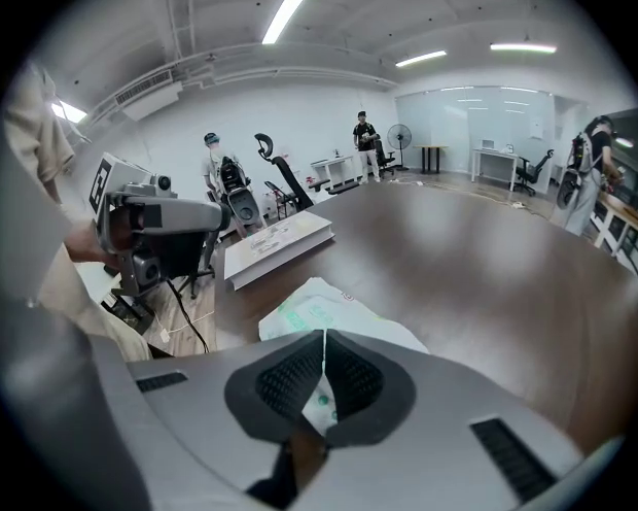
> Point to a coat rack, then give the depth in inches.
No coat rack in view, so I can't say.
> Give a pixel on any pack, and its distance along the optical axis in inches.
(x=302, y=312), 6.9 inches
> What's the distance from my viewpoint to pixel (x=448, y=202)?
15.2 inches
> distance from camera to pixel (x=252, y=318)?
9.7 inches
